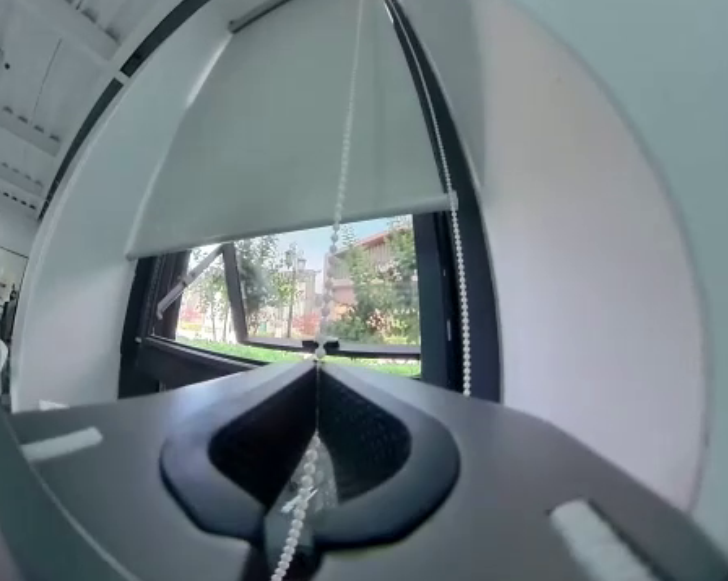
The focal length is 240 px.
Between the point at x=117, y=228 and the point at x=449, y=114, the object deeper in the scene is the point at x=117, y=228.
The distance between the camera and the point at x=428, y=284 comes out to 305 millimetres.
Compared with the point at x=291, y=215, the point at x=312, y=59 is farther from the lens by 70 millimetres.
